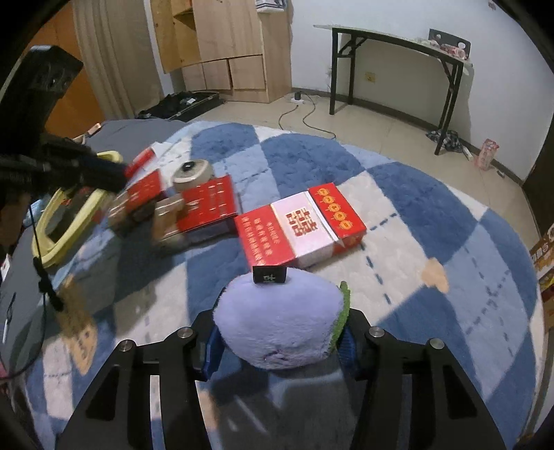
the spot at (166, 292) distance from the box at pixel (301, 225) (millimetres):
149
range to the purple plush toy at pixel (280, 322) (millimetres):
82
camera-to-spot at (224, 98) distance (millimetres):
1929
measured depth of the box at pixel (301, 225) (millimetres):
182
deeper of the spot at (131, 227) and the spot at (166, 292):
spot at (131, 227)
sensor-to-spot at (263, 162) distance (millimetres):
285
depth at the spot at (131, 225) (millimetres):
256
